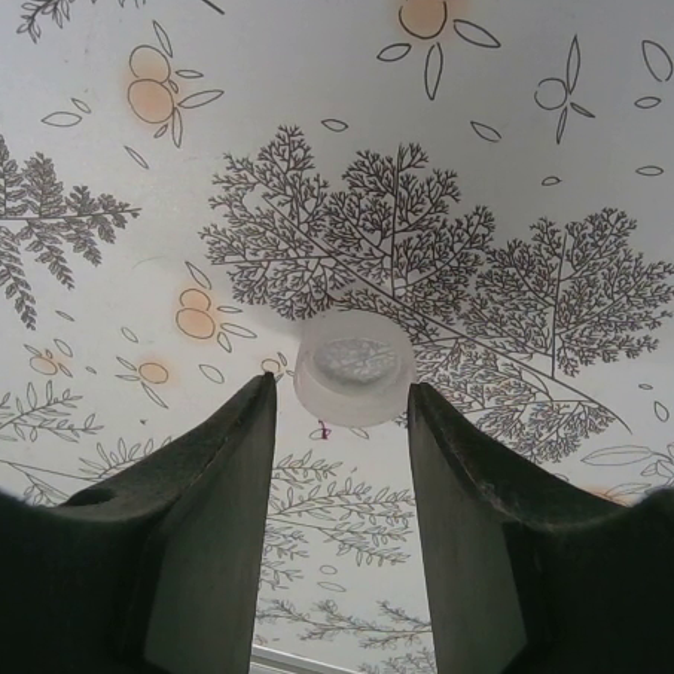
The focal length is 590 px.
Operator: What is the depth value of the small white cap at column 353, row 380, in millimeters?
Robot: The small white cap at column 353, row 380 sits about 167 millimeters away.
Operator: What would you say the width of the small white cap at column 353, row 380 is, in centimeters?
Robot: Looks like 3.3 centimeters.
